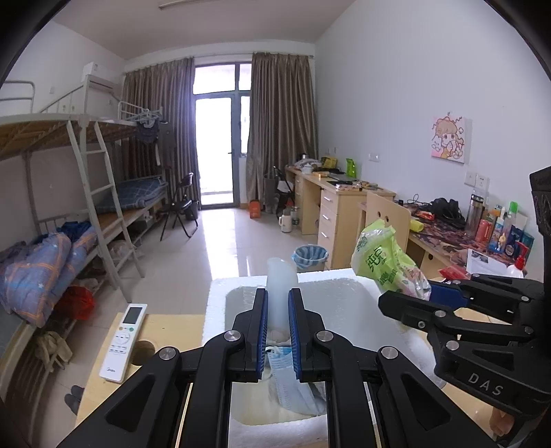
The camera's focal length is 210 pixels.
Where along the depth axis is point column 239, row 173, counting from the camera? Round it.
Answer: 3.4 m
hey which is further back, point column 178, row 158 or point column 114, row 350
Answer: point column 178, row 158
What distance separates point column 265, row 257 from the camera? Round it.
Answer: 2.1 m
